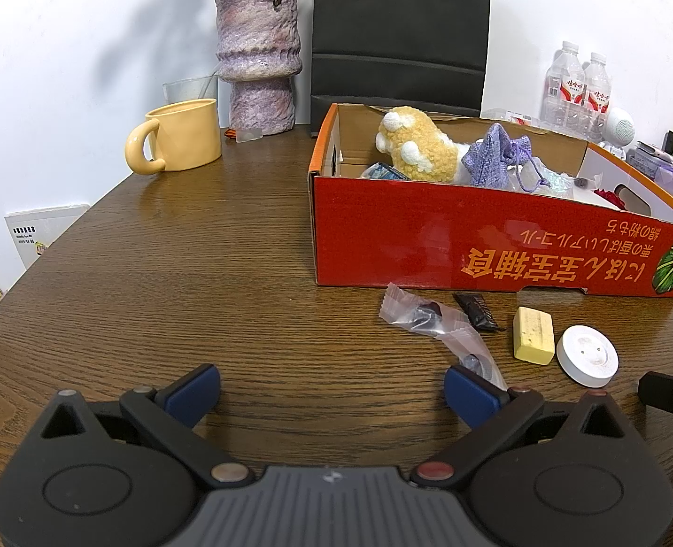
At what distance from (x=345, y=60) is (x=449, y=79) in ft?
0.490

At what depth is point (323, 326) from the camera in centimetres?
18.5

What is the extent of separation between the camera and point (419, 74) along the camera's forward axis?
17.10 inches

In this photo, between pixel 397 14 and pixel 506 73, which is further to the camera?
pixel 506 73

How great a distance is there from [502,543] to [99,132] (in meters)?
0.847

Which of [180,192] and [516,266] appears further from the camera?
[180,192]

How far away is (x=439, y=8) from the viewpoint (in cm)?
37.4

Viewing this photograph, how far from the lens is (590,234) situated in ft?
0.565

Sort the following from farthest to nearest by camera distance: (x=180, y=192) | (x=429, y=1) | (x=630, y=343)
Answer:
(x=429, y=1) → (x=180, y=192) → (x=630, y=343)

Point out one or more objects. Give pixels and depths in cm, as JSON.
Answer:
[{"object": "red cardboard box", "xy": [430, 245], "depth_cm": 18.7}, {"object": "plush toy", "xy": [417, 146], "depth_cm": 28.0}, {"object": "white round disc", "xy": [587, 353], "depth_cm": 15.2}, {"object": "yellow mug", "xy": [178, 135], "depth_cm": 36.3}, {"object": "dark sachet", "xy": [477, 311], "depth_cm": 18.6}, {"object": "yellow block", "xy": [534, 334], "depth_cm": 16.2}]

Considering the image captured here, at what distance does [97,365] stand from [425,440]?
17.0 cm

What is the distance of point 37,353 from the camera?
0.511 ft

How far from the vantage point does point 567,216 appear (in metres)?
0.167

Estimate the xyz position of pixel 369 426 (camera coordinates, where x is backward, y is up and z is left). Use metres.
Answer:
(-0.137, -0.064, -0.014)

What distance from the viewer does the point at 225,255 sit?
0.785 ft

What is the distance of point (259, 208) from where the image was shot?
0.299 m

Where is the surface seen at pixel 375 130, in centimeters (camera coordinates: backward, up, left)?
(-36.0, 15.6, -4.2)

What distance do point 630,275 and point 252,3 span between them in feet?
1.741
